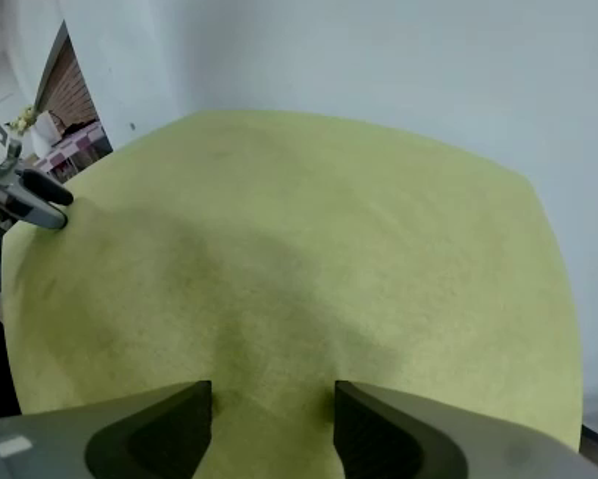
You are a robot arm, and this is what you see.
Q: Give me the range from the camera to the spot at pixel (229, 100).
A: Close to 64 cm.
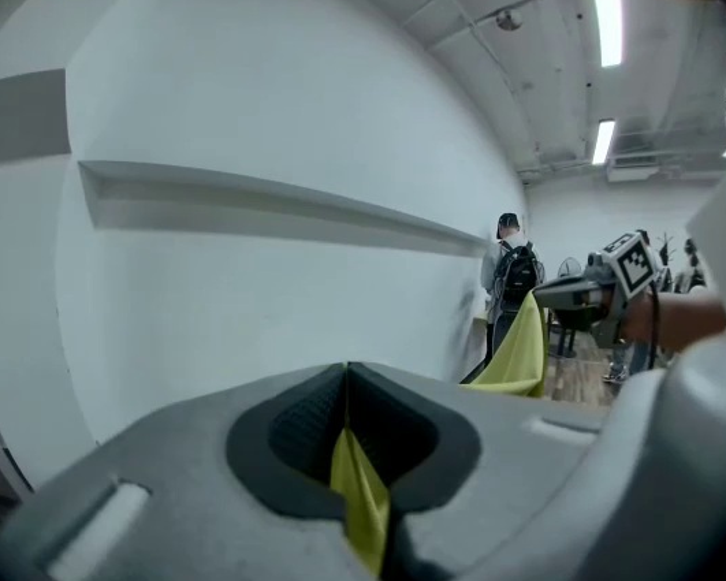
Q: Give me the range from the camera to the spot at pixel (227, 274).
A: Close to 60 cm.
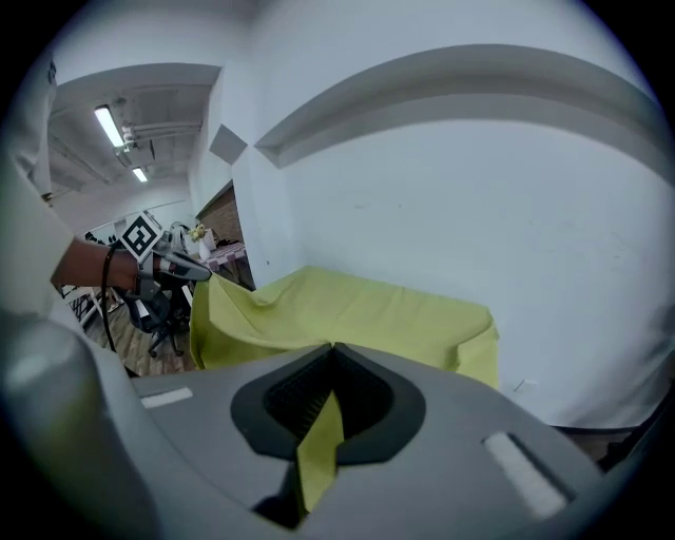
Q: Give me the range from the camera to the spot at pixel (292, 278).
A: Close to 72 cm.
